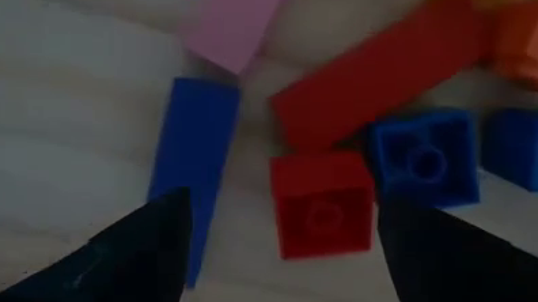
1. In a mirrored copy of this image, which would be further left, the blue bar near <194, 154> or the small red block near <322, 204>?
The small red block
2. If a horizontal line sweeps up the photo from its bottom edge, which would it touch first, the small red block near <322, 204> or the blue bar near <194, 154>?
The small red block
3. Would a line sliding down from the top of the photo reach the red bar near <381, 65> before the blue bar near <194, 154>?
Yes
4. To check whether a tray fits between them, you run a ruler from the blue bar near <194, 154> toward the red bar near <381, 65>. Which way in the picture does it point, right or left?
Right
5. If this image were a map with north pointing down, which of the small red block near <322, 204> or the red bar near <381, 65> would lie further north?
The small red block
